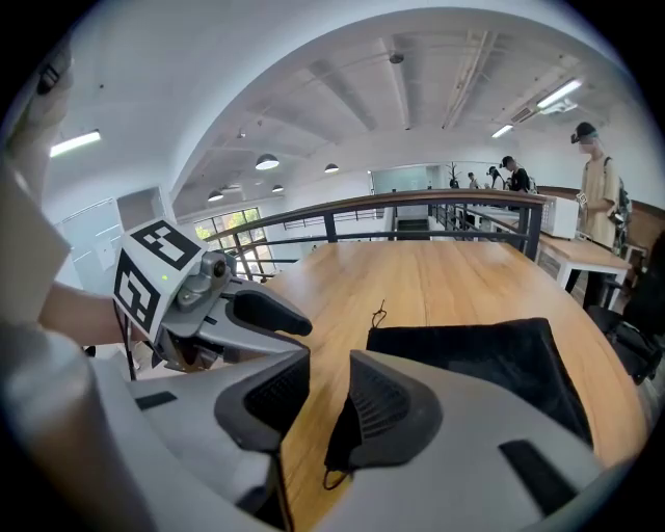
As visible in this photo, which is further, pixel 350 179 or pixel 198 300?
pixel 350 179

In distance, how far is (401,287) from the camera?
38.8cm

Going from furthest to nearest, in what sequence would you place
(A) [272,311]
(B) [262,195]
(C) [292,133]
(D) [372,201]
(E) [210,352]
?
(B) [262,195] > (C) [292,133] > (D) [372,201] > (A) [272,311] > (E) [210,352]

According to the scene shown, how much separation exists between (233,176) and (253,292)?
6.548 meters

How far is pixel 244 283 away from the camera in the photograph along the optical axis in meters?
0.175

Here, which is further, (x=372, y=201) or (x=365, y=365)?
(x=372, y=201)

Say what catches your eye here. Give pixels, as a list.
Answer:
- railing (417, 207)
- bag (488, 360)

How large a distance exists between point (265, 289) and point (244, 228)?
1510mm

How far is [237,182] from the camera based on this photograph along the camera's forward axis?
4.793 m

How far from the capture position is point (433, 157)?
4136mm

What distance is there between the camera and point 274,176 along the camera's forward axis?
5.852 metres

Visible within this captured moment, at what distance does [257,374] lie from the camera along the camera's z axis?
0.219ft

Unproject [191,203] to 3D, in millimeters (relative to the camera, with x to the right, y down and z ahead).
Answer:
(-4649, -2289, 3929)

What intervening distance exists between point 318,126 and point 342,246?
16.276ft

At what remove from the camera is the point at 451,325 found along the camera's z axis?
8.82 inches

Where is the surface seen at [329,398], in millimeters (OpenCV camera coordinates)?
(-3, 172, 180)

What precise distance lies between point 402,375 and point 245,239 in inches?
276.95

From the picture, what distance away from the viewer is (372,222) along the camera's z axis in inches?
246.91
